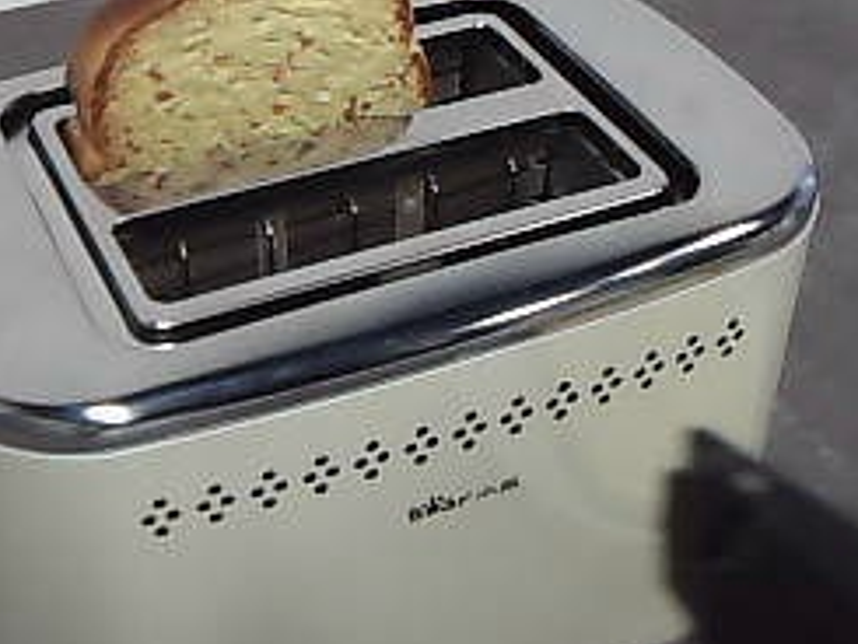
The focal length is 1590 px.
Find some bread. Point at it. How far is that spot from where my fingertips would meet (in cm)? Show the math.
Where the fingertips would meet: at (298, 487), depth ≈ 13.3 cm
Bread: at (253, 61), depth ≈ 44.1 cm
Forward = object depth - fingertip depth = 44.1 - 13.3 = 30.8 cm
Right of the fingertips ≈ -1.2 cm
Down from the fingertips ≈ -5.6 cm
Distance = √(forward² + right² + down²) = √(30.8² + (-1.2)² + (-5.6)²) = 31.3 cm
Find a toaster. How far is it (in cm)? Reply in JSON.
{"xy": [299, 453], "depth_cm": 37.7}
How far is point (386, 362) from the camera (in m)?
0.373
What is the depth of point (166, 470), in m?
0.365
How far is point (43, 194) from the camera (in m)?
0.421
